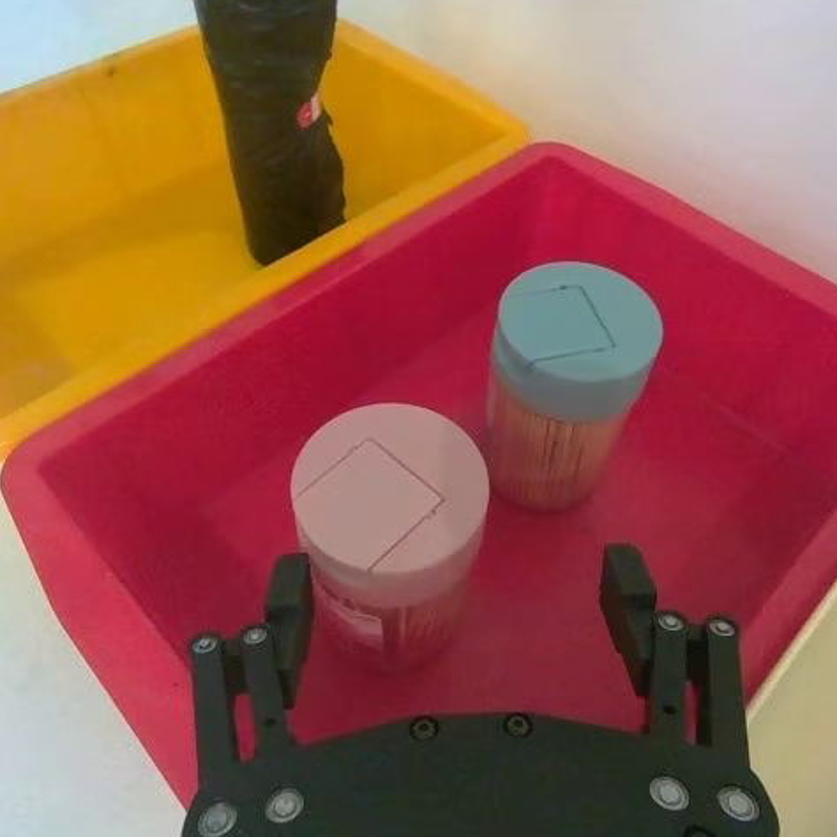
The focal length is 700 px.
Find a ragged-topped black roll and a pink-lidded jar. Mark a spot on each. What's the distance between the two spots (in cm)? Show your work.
Ragged-topped black roll: pixel (274, 99), depth ≈ 25.4 cm
Pink-lidded jar: pixel (387, 514), depth ≈ 16.8 cm
Offset in the image plane ≈ 14.8 cm
Depth offset = 25.4 - 16.8 = 8.6 cm
Distance = √(offset in the image plane² + depth offset²) = √(14.8² + 8.6²) = 17.1 cm
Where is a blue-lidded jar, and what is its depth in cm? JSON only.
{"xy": [573, 345], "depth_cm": 20.3}
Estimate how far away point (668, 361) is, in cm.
29.7
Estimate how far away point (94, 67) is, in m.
0.31
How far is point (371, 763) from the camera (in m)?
0.11
